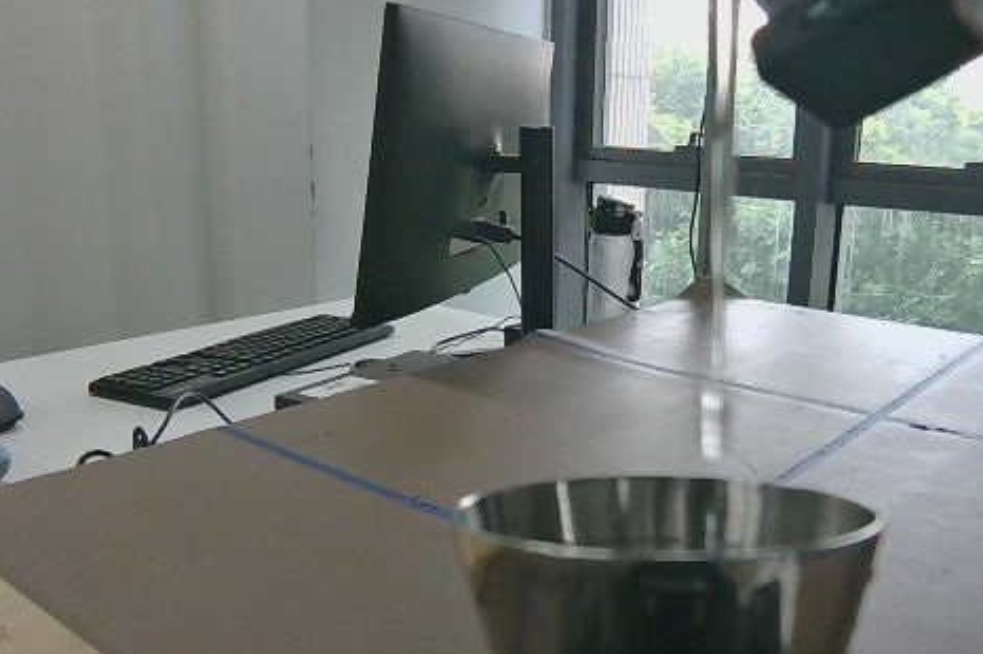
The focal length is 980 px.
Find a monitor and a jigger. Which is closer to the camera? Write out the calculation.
Monitor: at (460, 87), depth ≈ 107.3 cm
Jigger: at (667, 614), depth ≈ 22.5 cm
Comparison: 22.5 < 107.3
Closer to the camera: jigger
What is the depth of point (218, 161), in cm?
252.4
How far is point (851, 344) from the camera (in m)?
1.14
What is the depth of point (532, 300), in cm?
120.5
